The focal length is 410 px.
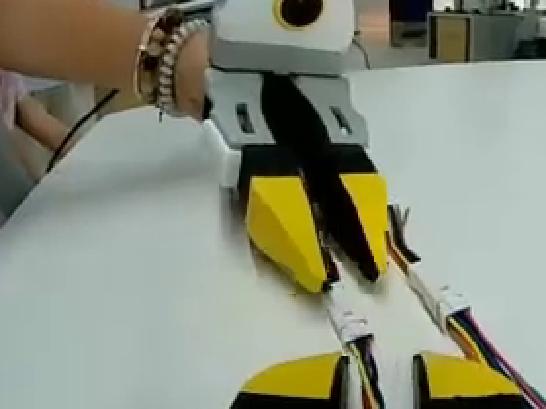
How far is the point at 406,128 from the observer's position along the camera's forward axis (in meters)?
0.345

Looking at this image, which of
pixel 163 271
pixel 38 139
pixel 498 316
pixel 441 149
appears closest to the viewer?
pixel 498 316

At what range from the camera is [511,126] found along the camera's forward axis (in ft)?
1.039

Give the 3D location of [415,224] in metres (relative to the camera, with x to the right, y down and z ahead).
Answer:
(0.072, 0.010, 0.202)

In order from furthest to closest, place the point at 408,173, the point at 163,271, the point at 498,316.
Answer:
the point at 408,173
the point at 163,271
the point at 498,316

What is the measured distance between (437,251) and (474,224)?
3.3 centimetres

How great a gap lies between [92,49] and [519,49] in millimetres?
5185

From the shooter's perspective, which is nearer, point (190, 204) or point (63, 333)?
point (63, 333)

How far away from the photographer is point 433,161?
27.1 cm

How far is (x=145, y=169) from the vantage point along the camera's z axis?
340 mm

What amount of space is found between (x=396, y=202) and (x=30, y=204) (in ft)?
0.953

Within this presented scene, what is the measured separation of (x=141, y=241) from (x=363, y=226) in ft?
0.433

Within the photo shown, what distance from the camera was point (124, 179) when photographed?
0.328 metres

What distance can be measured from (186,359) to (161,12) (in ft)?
0.747

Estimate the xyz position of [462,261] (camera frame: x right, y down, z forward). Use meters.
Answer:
(0.082, 0.026, 0.167)

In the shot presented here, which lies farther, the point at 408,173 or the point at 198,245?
the point at 408,173

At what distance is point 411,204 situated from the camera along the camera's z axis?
0.222 metres

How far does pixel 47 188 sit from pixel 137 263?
19.2 centimetres

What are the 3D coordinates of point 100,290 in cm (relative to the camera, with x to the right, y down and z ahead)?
(-8.7, 4.3, 19.1)

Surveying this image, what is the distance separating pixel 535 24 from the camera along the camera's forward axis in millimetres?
3959

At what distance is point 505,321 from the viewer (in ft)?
0.425

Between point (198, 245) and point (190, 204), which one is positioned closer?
point (198, 245)

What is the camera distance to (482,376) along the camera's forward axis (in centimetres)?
8.6
